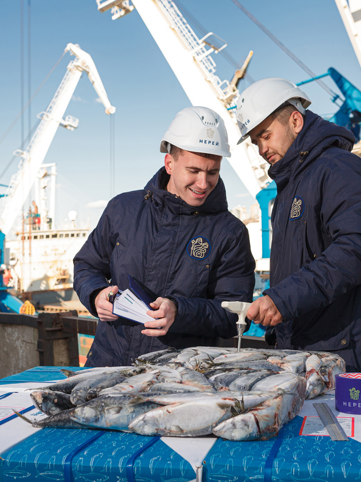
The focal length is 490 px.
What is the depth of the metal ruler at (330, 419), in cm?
117.9
